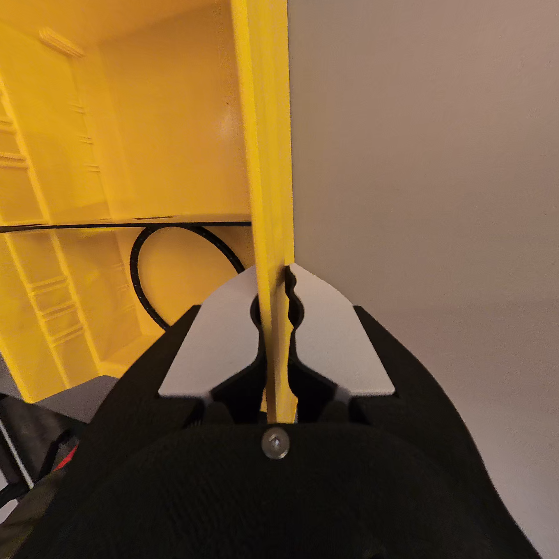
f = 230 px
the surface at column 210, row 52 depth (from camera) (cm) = 15.3
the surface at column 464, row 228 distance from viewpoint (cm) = 15.2
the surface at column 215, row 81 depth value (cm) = 15.8
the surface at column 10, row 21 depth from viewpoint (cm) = 15.3
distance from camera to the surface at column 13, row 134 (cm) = 16.3
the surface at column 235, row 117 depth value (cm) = 16.0
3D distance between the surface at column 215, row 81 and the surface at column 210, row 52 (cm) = 1.6
